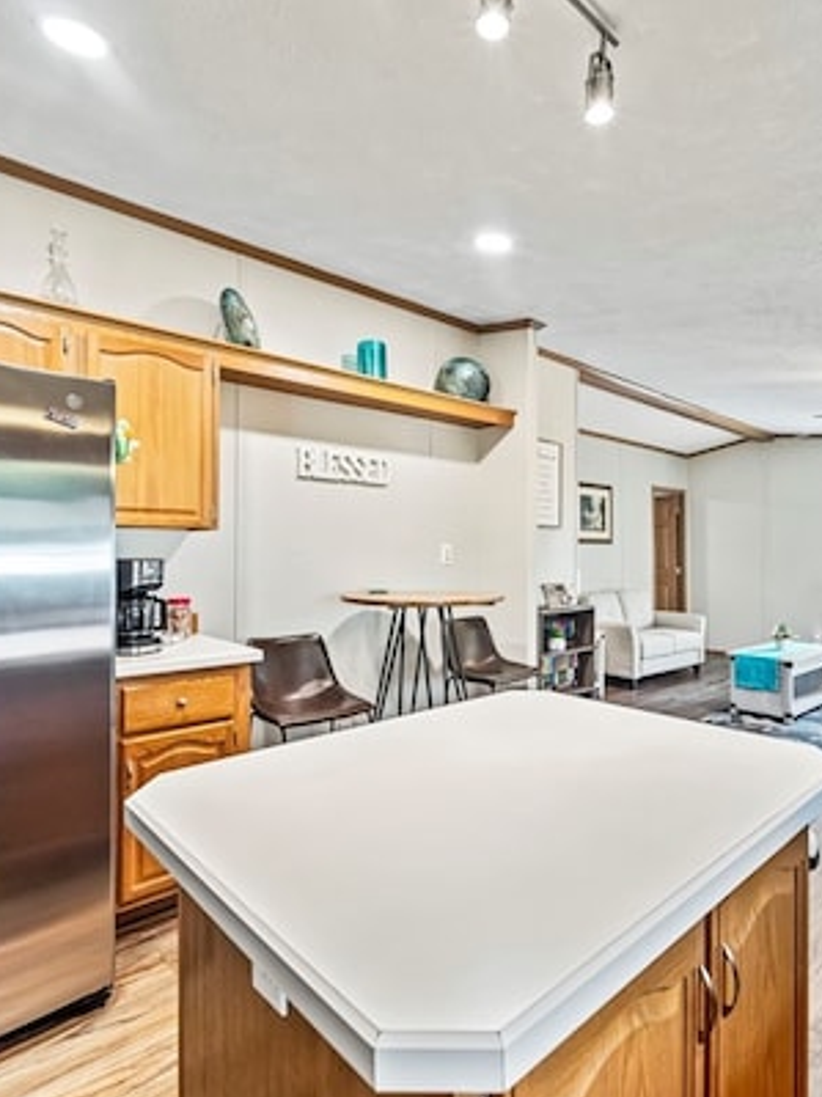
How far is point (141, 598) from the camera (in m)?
2.662
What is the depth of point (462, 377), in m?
4.109
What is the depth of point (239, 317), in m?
3.074
